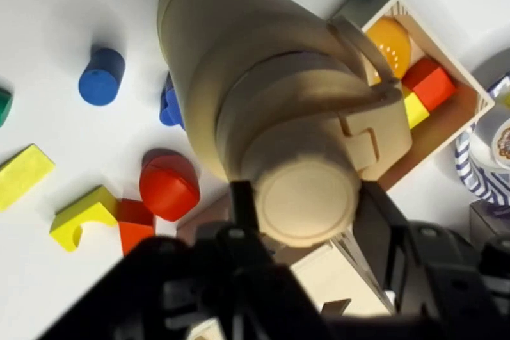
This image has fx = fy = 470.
Between the blue cylinder at pixel (101, 78) and the lid at pixel (306, 201), the one more in the foreground is the lid.
The red block at pixel (169, 187) is approximately 54 millimetres in width.
Of the two, the yellow block at pixel (16, 177) and the beige bottle at pixel (226, 35), the farther is the yellow block.
The 3D distance between the blue cylinder at pixel (101, 78) and the beige bottle at pixel (226, 35) comes to 162 millimetres.
